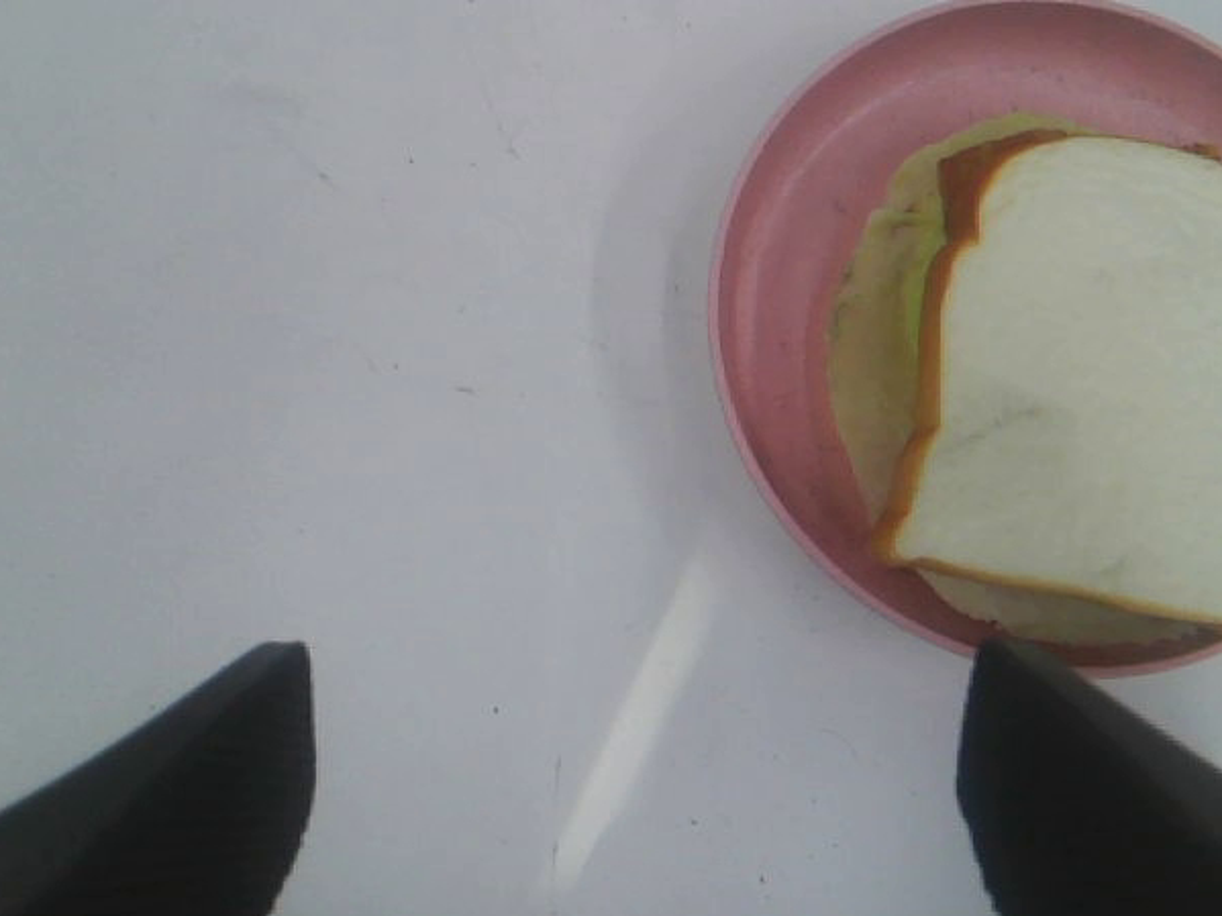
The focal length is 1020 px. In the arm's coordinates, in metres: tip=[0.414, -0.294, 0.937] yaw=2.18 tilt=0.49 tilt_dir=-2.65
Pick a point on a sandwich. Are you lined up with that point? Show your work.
Sandwich: at (1090, 390)
Spot straight below the gripper: (587, 627)
Offset right in the image ≈ 0.135 m
Offset up in the image ≈ 0.066 m
Image right, in the arm's axes = (cos(yaw), sin(yaw)) = (cos(2.18), sin(2.18)) = (-0.572, 0.820)
Image up, in the arm's axes = (-sin(yaw), cos(yaw)) = (-0.820, -0.572)
Move = offset right · image right + offset up · image up = 0.135 · (-0.572, 0.820) + 0.066 · (-0.820, -0.572) = (-0.131, 0.073) m
Goal = tip + move = (0.414, -0.294) + (-0.131, 0.073) = (0.283, -0.221) m
Length of the move = √((-0.131)² + 0.073²) = 0.150 m
Lined up (within 0.02 m)? 0.150 ≥ 0.02, so no
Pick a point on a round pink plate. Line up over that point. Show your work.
Round pink plate: at (784, 266)
Spot straight below the gripper: (587, 627)
Offset right in the image ≈ 0.062 m
Offset up in the image ≈ 0.115 m
Image right, in the arm's axes = (cos(yaw), sin(yaw)) = (cos(2.18), sin(2.18)) = (-0.572, 0.820)
Image up, in the arm's axes = (-sin(yaw), cos(yaw)) = (-0.820, -0.572)
Move = offset right · image right + offset up · image up = 0.062 · (-0.572, 0.820) + 0.115 · (-0.820, -0.572) = (-0.130, -0.015) m
Goal = tip + move = (0.414, -0.294) + (-0.130, -0.015) = (0.284, -0.309) m
Length of the move = √((-0.130)² + (-0.015)²) = 0.131 m
Lined up before moving (within 0.02 m)? 0.131 ≥ 0.02, so no
